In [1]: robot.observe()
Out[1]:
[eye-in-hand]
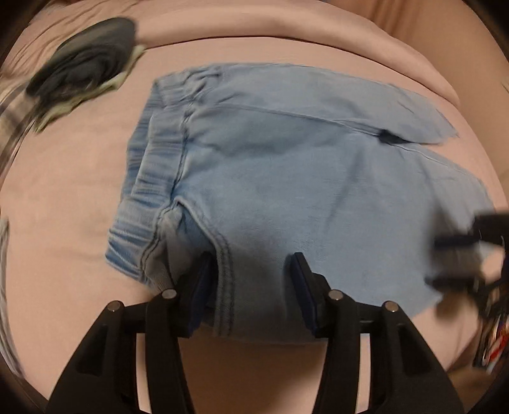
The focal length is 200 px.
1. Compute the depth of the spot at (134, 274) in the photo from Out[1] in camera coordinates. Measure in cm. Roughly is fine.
10 cm.
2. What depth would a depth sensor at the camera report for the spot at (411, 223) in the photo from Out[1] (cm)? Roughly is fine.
14 cm.
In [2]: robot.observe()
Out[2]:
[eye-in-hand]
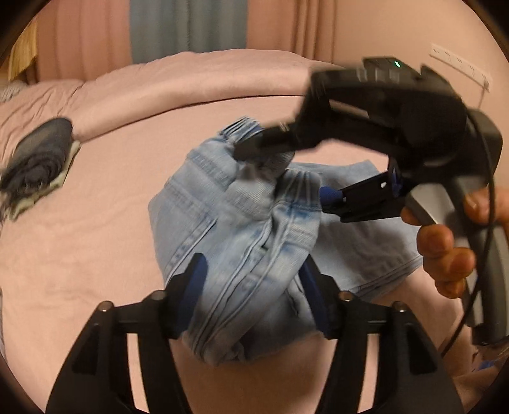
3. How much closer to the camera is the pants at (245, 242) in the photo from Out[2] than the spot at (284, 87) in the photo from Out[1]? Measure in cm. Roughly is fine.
8 cm.
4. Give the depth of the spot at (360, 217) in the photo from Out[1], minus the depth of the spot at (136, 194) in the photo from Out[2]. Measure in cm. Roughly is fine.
-9 cm.
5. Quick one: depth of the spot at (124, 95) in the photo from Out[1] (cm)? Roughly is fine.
23 cm.
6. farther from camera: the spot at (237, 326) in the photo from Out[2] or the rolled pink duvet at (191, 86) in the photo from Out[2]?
The rolled pink duvet at (191, 86) in the photo from Out[2].
